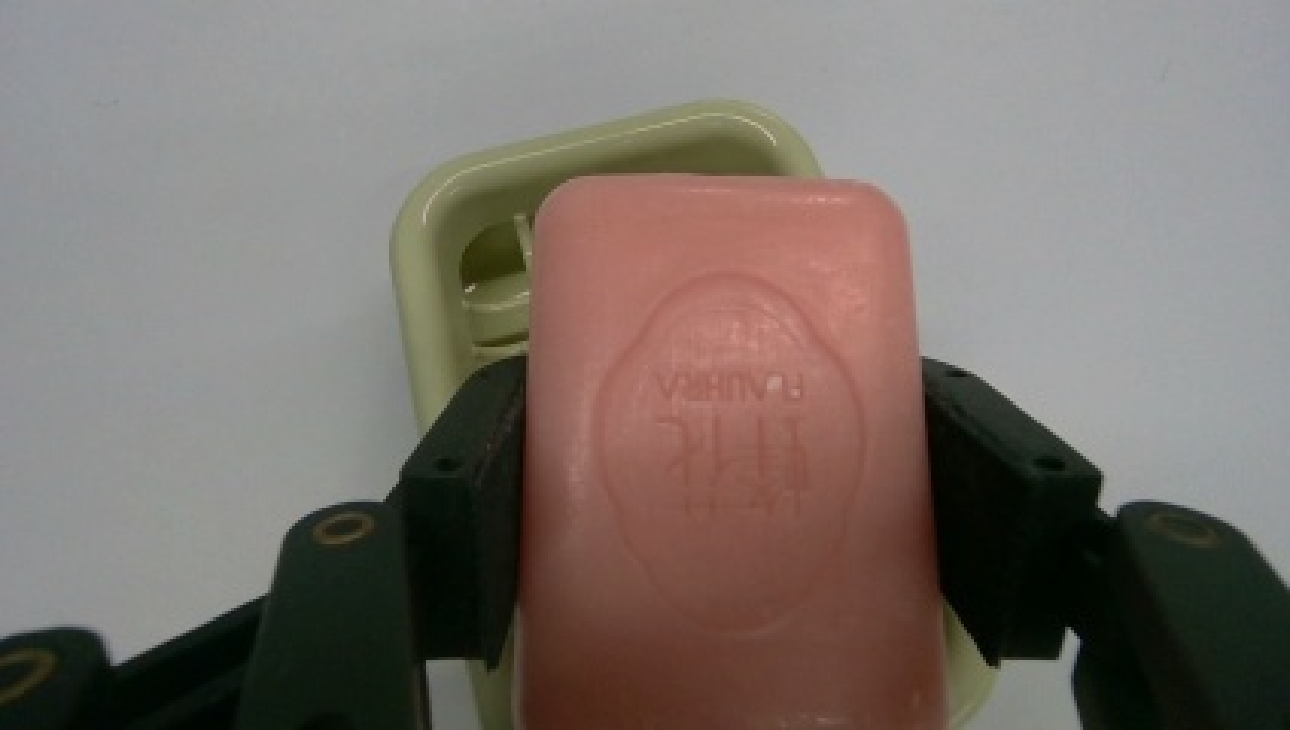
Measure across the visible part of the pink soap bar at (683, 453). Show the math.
Actual size ~ 4.9 cm
Opposite edges: (527, 453), (923, 453)
Apparent size = 923 - 527 = 396 px
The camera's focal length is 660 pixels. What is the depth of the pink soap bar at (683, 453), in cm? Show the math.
Distance = focal length * actual size / apparent size = 660 * 4.9 / 396 = 8.2 cm
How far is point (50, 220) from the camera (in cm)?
15.7
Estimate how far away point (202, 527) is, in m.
0.14
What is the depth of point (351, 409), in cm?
14.5
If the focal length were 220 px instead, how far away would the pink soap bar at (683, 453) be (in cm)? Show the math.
Distance = focal length * actual size / apparent size = 220 * 4.9 / 396 = 2.7 cm
